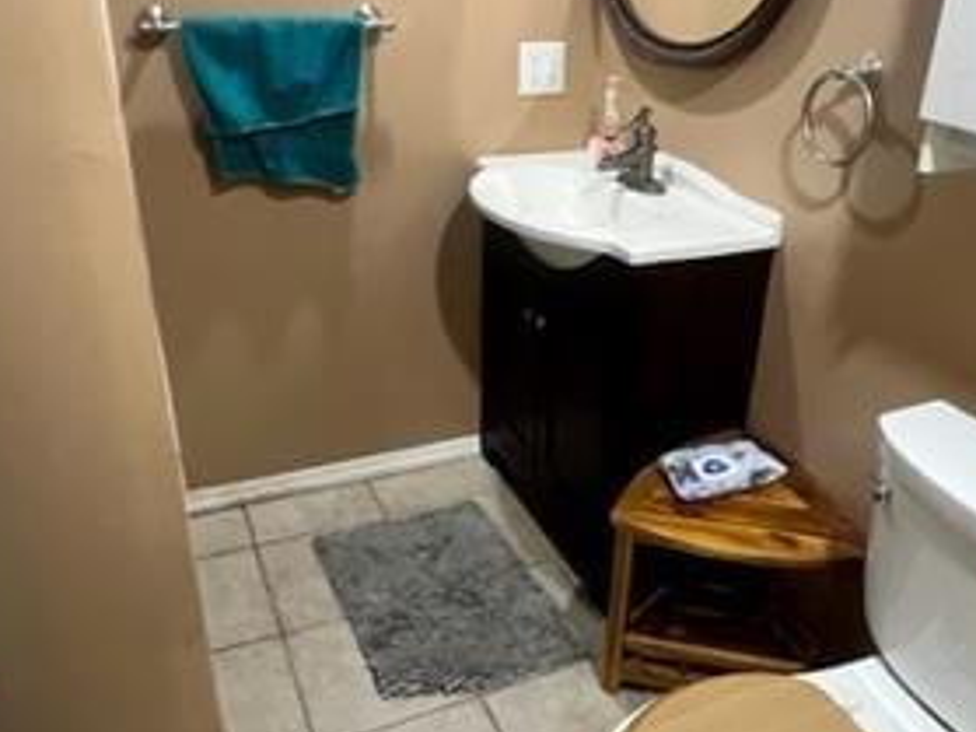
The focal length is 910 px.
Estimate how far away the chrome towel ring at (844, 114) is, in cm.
163.4
